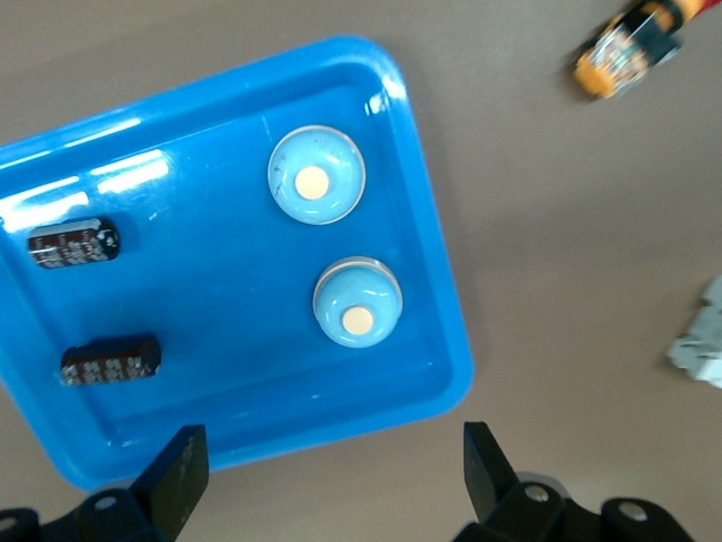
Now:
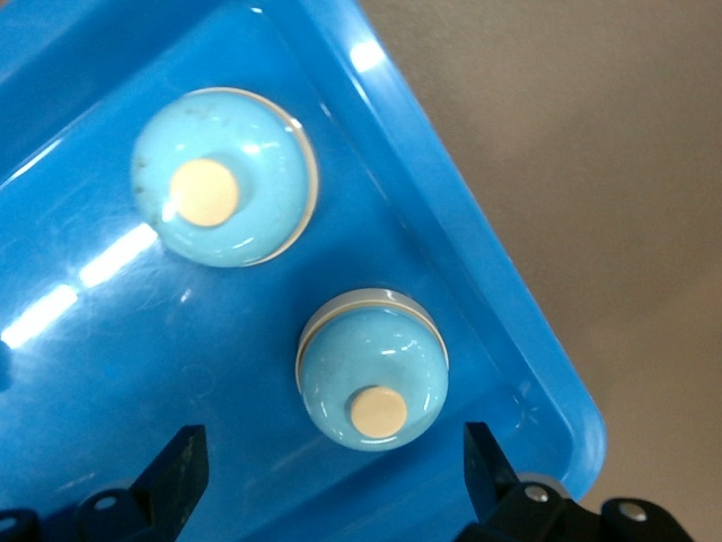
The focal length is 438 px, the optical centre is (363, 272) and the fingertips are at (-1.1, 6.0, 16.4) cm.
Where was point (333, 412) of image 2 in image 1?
[332, 315]
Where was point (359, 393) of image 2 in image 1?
[350, 308]
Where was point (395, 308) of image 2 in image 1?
[380, 271]
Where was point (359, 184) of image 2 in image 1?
[383, 199]
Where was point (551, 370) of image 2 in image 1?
[455, 338]
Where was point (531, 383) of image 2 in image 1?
[442, 341]
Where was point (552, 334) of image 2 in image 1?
[462, 319]
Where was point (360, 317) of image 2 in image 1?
[360, 270]
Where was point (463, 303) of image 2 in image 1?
[418, 281]
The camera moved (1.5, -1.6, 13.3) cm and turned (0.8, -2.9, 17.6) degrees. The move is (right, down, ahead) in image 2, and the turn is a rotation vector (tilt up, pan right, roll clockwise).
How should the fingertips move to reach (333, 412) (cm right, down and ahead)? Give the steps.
Match in image 1: (332, 315)
Lens distortion: small
Without the rotation = (332, 315) rotated by (-0.8, 2.9, -17.6) degrees = (369, 325)
Parallax in y = 325 − 412 = -87 px
Pixels from centre = 325 − 272 = 53 px
Depth = (focal length × move down − pixels from centre × move ahead) / parallax = (438 × (-1.6) − 53 × 13.3) / (-87) = (-700.8 − 704.9) / (-87) = -1405.7 / (-87) = 16.2 cm
Right of the camera = (x − centre x) × depth / focal length = (333 − 363) × 16.2 / 438 = -1.1 cm
Down from the camera = (y − centre y) × depth / focal length = (412 − 272) × 16.2 / 438 = 5.2 cm
From the fingertips = (right, down, depth) − fingertips = (-1.1, 5.2, 16.2) − (-1.1, 6.0, 16.4) = (0.0, -0.8, -0.2) cm
If I closed now, would that point be between the fingertips? yes
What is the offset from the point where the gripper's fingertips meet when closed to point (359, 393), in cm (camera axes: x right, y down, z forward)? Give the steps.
Match in image 1: (350, 308)
Lens distortion: small
Without the rotation = (350, 308) rotated by (-0.8, 2.9, -17.6) degrees = (384, 313)
Parallax in y = 313 − 393 = -80 px
Pixels from centre = 313 − 272 = 41 px
Depth = (focal length × move down − pixels from centre × move ahead) / parallax = (438 × (-1.6) − 41 × 13.3) / (-80) = (-700.8 − 545.3) / (-80) = -1246.1 / (-80) = 15.6 cm
Right of the camera = (x − centre x) × depth / focal length = (359 − 363) × 15.6 / 438 = -0.1 cm
Down from the camera = (y − centre y) × depth / focal length = (393 − 272) × 15.6 / 438 = 4.3 cm
From the fingertips = (right, down, depth) − fingertips = (-0.1, 4.3, 15.6) − (-1.1, 6.0, 16.4) = (1.0, -1.7, -0.8) cm
If I closed now, would that point be between the fingertips? maybe
